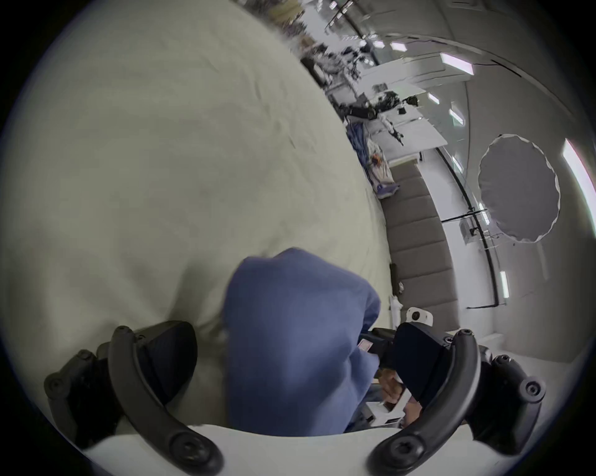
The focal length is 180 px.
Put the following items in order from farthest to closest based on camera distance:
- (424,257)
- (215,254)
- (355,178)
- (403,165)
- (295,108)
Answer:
(403,165) > (424,257) > (355,178) > (295,108) > (215,254)

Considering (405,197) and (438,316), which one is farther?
(405,197)

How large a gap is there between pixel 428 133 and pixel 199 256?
3546 mm

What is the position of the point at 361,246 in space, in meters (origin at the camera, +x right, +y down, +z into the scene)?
(0.162, 0.020, 0.431)

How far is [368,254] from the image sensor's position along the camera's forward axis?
48.7 cm

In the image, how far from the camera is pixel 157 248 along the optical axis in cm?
6.8

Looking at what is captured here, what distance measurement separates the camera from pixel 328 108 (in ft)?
1.823

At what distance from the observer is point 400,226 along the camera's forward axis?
3.046 ft

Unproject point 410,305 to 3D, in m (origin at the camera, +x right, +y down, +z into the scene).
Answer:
(0.577, 0.345, 0.751)

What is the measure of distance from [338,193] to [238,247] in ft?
0.909

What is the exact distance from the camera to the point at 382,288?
64.3 centimetres

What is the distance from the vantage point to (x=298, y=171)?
210 mm

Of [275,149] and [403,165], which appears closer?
[275,149]

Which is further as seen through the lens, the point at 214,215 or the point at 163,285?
the point at 214,215

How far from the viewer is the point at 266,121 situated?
172 mm

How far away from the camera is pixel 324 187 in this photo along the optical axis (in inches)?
11.04

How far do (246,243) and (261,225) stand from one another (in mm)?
23

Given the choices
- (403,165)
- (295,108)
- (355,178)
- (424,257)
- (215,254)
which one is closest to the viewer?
(215,254)

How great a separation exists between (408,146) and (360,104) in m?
1.034

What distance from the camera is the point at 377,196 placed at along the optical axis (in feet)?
3.246

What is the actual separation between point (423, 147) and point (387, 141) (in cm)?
69.7

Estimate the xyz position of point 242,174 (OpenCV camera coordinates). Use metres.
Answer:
(-0.044, -0.050, 0.128)

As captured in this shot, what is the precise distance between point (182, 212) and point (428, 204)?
3.841ft
